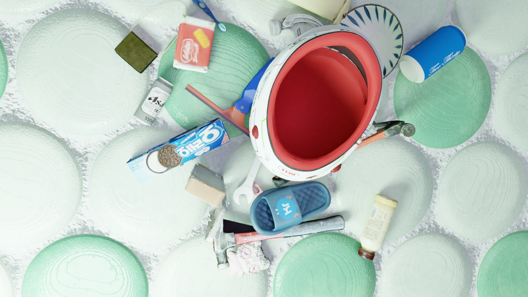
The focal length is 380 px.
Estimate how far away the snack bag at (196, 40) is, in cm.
83.4
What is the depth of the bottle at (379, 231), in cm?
94.7
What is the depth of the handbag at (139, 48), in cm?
83.0
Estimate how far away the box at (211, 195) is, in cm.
78.6
